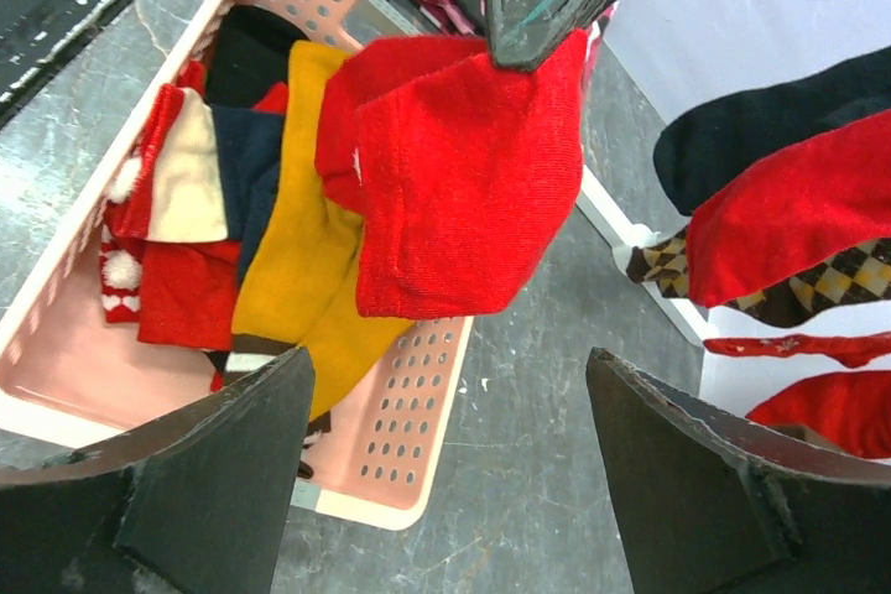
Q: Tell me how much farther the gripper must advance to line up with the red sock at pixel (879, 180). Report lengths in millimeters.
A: 116 millimeters
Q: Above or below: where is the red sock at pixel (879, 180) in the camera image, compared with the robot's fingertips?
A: Above
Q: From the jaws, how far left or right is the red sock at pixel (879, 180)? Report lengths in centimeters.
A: Right: 19.7 centimeters
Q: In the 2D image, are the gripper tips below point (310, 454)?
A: No
